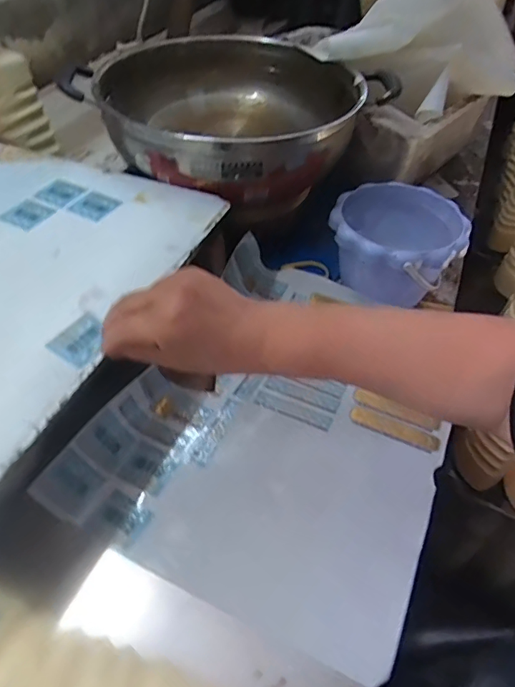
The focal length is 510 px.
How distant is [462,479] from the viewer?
75.3 cm

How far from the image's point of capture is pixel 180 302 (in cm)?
35.8

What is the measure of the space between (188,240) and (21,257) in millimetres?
165

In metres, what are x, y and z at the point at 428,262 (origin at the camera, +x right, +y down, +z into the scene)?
(0.185, -0.087, 0.545)

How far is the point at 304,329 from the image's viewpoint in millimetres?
402

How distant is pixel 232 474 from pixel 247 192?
31.0 centimetres

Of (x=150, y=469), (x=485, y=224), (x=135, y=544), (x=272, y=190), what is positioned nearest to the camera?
(x=135, y=544)

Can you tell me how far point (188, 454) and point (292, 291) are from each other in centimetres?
25.3

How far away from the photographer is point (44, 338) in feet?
1.38

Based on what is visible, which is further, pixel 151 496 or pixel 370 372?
pixel 151 496

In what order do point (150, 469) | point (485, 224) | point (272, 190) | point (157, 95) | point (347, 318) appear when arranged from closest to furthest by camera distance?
1. point (347, 318)
2. point (150, 469)
3. point (272, 190)
4. point (157, 95)
5. point (485, 224)

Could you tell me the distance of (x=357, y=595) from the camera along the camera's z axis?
16.56 inches

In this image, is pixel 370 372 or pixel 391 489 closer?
pixel 370 372

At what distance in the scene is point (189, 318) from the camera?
357 millimetres

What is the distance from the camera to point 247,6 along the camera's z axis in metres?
1.38

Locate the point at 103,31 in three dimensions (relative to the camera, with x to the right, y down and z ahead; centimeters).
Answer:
(-34.9, -70.7, 114.5)

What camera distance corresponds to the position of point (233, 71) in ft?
2.34

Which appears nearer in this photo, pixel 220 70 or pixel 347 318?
pixel 347 318

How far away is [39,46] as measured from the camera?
1.04 m

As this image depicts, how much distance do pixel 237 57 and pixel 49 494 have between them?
610 mm

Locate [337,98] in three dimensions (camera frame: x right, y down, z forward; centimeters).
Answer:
(10.9, -33.2, 68.6)

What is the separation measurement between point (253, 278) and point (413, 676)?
44.6cm

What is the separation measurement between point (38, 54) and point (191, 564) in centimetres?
107.2
